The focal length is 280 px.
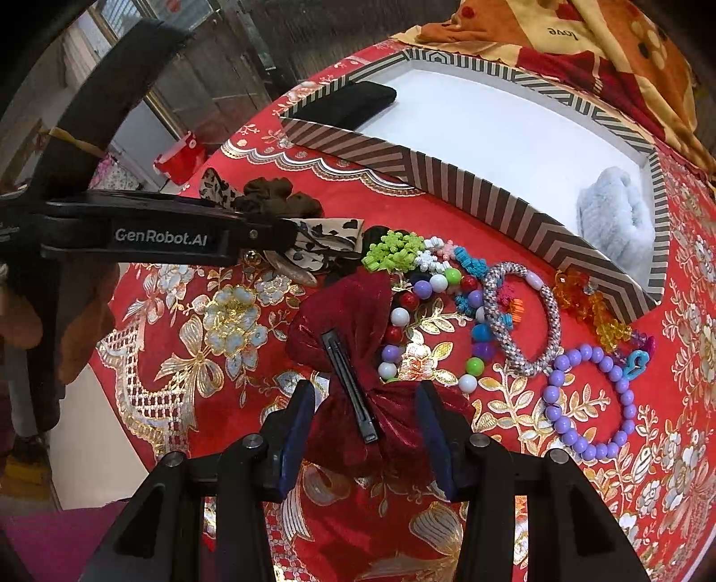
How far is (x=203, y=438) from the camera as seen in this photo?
0.495 feet

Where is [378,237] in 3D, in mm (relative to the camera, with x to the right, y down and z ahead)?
(10, -47, 157)

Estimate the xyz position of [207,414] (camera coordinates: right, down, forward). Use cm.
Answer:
(-10.3, 6.5, 15.6)

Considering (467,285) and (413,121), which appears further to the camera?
(413,121)

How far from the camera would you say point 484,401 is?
126 mm

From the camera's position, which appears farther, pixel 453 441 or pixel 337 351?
pixel 337 351

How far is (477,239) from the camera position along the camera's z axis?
0.157 meters

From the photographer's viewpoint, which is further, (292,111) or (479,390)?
(292,111)

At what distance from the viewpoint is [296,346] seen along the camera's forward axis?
0.467 ft

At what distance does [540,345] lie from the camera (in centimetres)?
12.8

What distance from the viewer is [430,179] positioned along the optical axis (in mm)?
157

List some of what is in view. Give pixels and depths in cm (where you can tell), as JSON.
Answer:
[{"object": "orange patterned blanket", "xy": [581, 40]}, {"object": "black clip", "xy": [349, 384], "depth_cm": 12.0}, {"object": "dark red bow", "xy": [353, 323], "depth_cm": 13.0}]

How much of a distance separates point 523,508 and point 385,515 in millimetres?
74

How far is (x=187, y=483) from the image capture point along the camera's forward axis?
5.7cm

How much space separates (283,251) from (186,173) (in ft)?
8.062

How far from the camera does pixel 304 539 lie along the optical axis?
0.384ft

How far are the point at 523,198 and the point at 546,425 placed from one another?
0.149m

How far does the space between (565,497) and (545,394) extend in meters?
0.081
